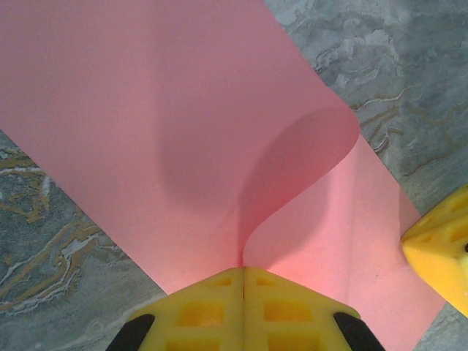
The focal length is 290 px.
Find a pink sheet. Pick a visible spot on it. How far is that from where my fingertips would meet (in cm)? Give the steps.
Where the fingertips would meet: at (241, 283), depth ~ 9.3 cm
Pink sheet: at (179, 117), depth ~ 10.1 cm
Ahead = object depth - fingertip depth = 10.1 - 9.3 = 0.8 cm
Right of the fingertips ~ -2.2 cm
Down from the fingertips ~ -5.6 cm
Straight-line distance = sqrt(ahead**2 + right**2 + down**2) = sqrt(0.8**2 + (-2.2)**2 + (-5.6)**2) = 6.1 cm
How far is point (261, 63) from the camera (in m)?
0.109
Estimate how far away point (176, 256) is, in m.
0.100
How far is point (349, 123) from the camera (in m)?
0.119
